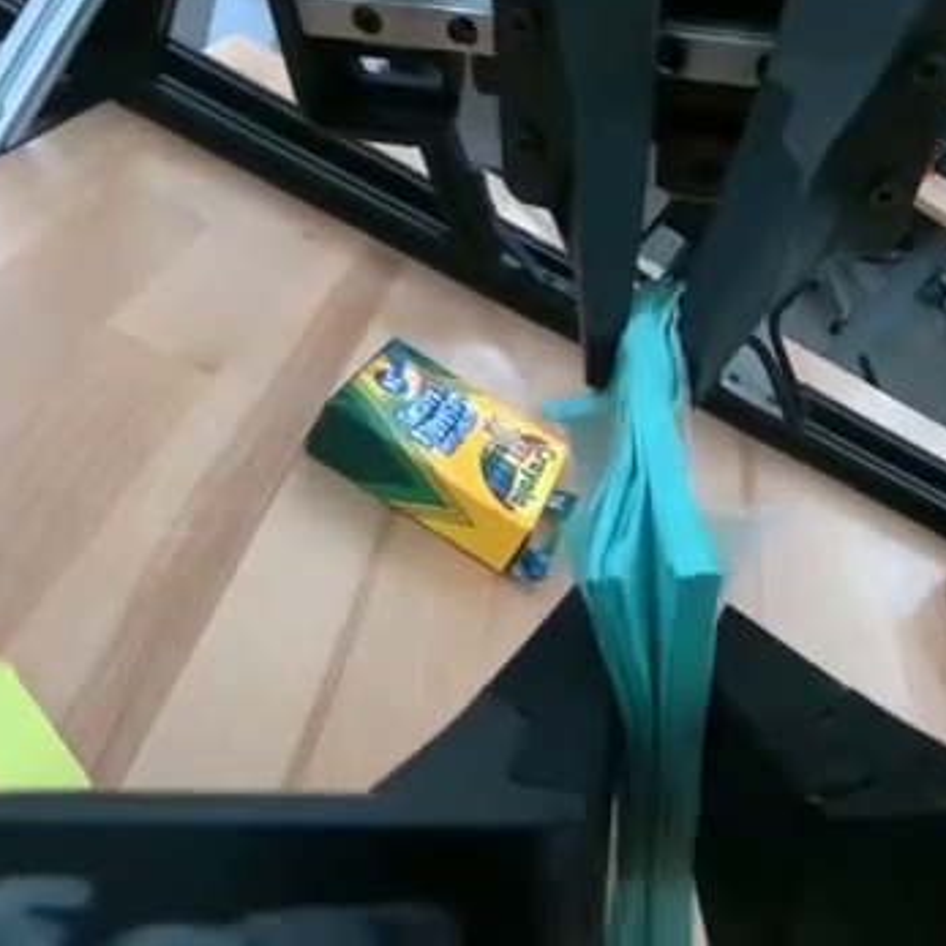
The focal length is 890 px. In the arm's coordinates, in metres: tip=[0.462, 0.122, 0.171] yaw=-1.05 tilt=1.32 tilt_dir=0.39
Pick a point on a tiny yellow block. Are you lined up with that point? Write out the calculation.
Tiny yellow block: pixel (12, 751)
Where the gripper would land, going straight down: below the image
Gap right in the image: about -0.081 m
Gap up in the image: about 0.059 m
Image right, in the arm's axes = (cos(yaw), sin(yaw)) = (cos(-1.05), sin(-1.05)) = (0.498, -0.867)
Image up, in the arm's axes = (-sin(yaw), cos(yaw)) = (0.867, 0.498)
Move = gap right * image right + gap up * image up = -0.081 * (0.498, -0.867) + 0.059 * (0.867, 0.498) = (0.011, 0.100) m
Target = tip + move = (0.462, 0.122) + (0.011, 0.100) = (0.473, 0.222) m
Distance to move = sqrt(0.011^2 + 0.100^2) = 0.101 m
Lined up (within 0.02 m)? 0.101 >= 0.02, so no
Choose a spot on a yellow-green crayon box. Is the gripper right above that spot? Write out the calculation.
Yellow-green crayon box: pixel (418, 437)
Where the gripper would land, going straight down: below the image
Gap right in the image: about 0.000 m
Gap up in the image: about 0.217 m
Image right, in the arm's axes = (cos(yaw), sin(yaw)) = (cos(-1.05), sin(-1.05)) = (0.498, -0.867)
Image up, in the arm's axes = (-sin(yaw), cos(yaw)) = (0.867, 0.498)
Move = gap right * image right + gap up * image up = 0.000 * (0.498, -0.867) + 0.217 * (0.867, 0.498) = (0.188, 0.108) m
Target = tip + move = (0.462, 0.122) + (0.188, 0.108) = (0.650, 0.230) m
Distance to move = sqrt(0.188^2 + 0.108^2) = 0.217 m
Lined up (within 0.02 m)? 0.217 >= 0.02, so no
